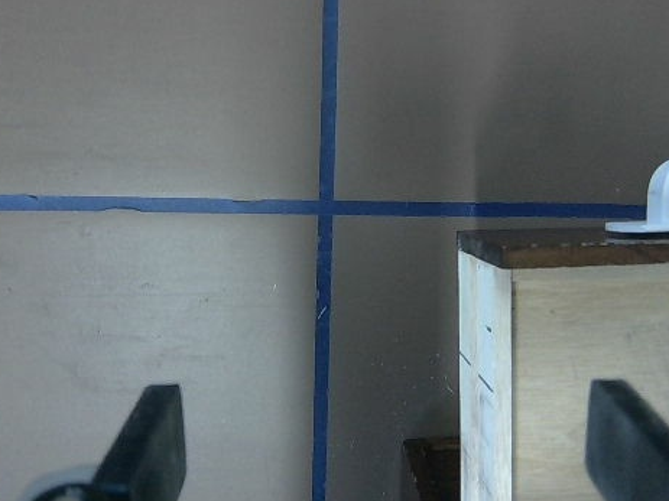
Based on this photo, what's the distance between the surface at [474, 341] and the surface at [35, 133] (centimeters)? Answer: roughly 29.8 cm
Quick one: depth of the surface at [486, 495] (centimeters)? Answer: It's roughly 32.0 cm from the lens.
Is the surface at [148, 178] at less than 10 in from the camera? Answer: No.
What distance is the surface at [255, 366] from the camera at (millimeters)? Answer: About 464 mm.
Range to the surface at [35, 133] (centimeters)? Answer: The surface at [35, 133] sits about 42.4 cm away.
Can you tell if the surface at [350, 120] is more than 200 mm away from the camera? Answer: Yes.
